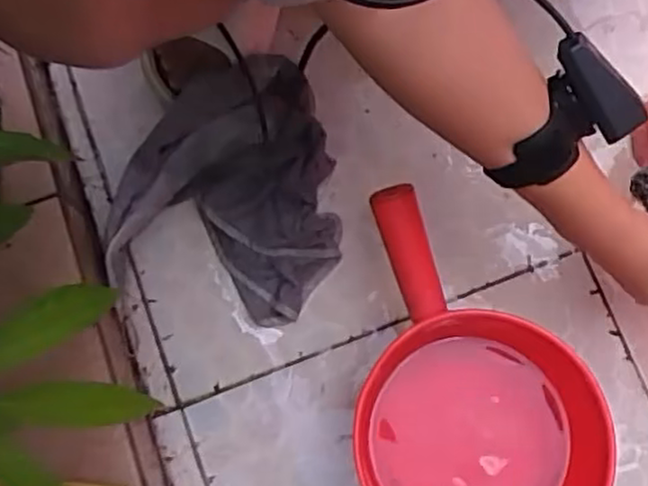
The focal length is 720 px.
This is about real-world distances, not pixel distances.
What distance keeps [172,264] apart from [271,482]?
216 millimetres

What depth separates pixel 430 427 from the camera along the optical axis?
2.218ft

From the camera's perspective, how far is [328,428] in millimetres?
643

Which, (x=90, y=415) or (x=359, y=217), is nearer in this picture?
(x=90, y=415)

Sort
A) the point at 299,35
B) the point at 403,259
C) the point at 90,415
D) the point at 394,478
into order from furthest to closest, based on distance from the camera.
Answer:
the point at 299,35
the point at 394,478
the point at 403,259
the point at 90,415

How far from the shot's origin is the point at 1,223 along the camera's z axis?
43.6cm

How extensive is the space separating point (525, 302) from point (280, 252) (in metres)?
0.231

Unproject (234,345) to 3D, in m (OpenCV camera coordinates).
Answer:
(-0.079, 0.093, 0.661)

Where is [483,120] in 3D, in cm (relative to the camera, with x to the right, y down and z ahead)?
(9.7, -7.4, 42.2)

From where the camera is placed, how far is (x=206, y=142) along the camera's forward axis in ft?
2.155

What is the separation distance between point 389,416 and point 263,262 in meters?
0.185

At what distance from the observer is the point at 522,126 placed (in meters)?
0.425

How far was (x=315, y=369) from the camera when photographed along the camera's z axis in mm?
652

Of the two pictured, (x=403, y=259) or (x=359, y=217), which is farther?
(x=359, y=217)

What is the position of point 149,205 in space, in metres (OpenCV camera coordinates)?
(-0.153, -0.033, 0.655)

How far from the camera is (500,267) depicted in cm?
66.4

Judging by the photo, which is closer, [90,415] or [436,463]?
[90,415]

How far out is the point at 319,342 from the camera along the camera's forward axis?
0.655 metres

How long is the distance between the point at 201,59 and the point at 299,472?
15.15 inches

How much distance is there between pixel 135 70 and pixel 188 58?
75 mm

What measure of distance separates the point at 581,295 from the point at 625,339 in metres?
0.056

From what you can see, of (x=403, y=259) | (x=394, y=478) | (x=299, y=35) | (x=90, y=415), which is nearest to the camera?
(x=90, y=415)

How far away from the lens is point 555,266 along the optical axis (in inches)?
25.86
